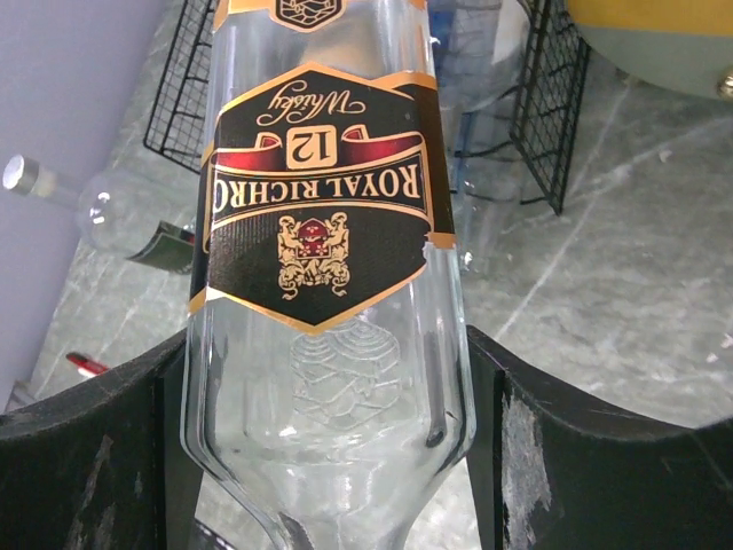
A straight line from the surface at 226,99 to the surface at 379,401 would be 8.5 cm long.
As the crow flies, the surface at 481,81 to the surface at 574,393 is 29.3 cm.
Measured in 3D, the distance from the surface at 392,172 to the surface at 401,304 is 3.2 cm.
